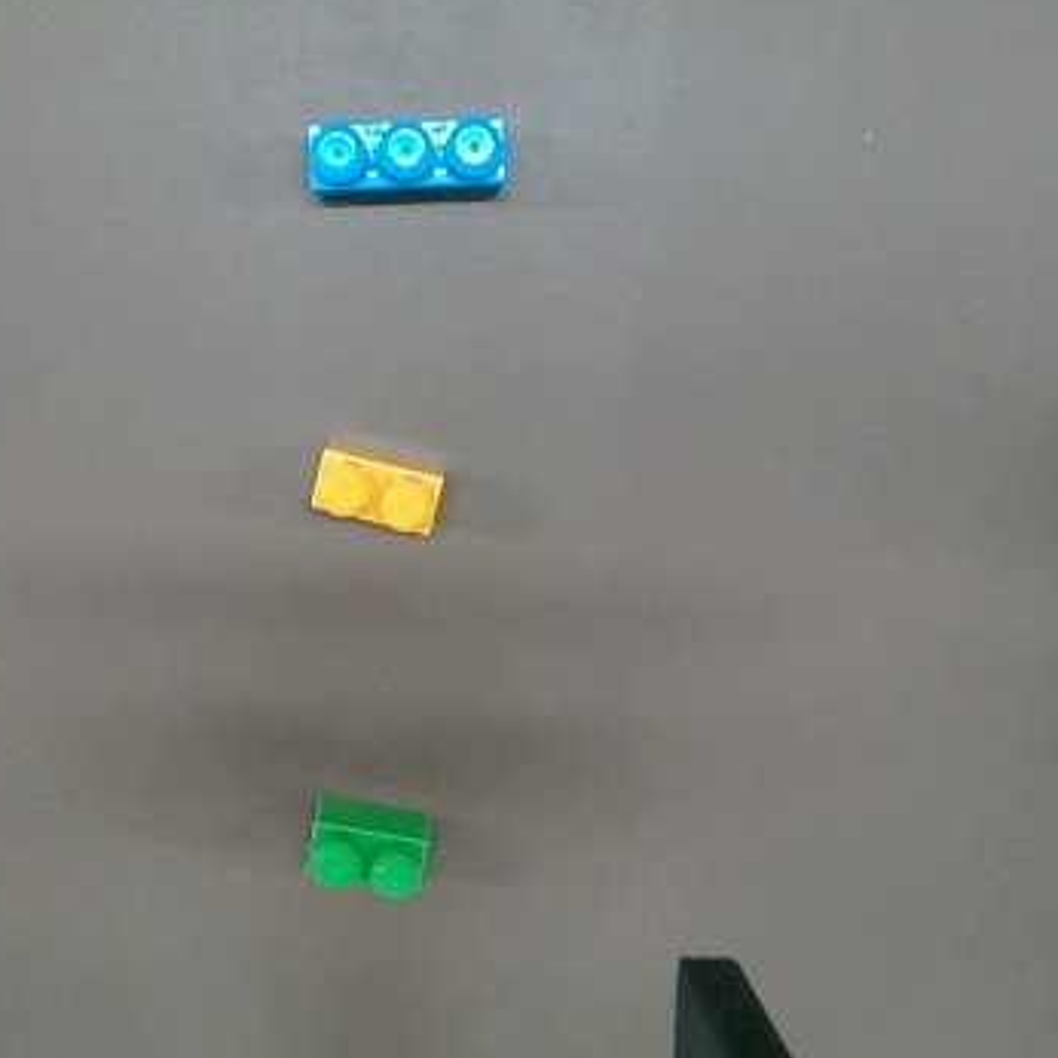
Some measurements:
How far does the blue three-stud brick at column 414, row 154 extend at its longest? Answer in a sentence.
Measured along its longest side, the blue three-stud brick at column 414, row 154 is about 9.2cm.
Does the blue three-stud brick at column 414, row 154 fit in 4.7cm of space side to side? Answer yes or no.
Yes
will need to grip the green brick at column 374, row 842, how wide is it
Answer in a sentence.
A gripper closing on the green brick at column 374, row 842 needs an opening of about 4.1cm.
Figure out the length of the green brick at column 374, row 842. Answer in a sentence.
Lengthwise, the green brick at column 374, row 842 comes in at around 6.2cm.
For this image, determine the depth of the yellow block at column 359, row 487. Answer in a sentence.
From where the picture was taken, the yellow block at column 359, row 487 is about 59.7cm away.
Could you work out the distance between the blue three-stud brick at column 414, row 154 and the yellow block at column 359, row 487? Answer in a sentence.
The distance separating the blue three-stud brick at column 414, row 154 and the yellow block at column 359, row 487 is roughly 16.3cm.
